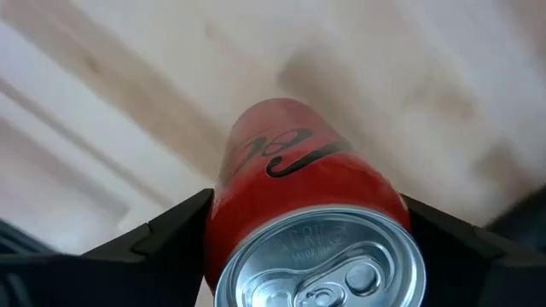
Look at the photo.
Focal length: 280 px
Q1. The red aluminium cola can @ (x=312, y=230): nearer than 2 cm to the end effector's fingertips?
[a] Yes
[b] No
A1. b

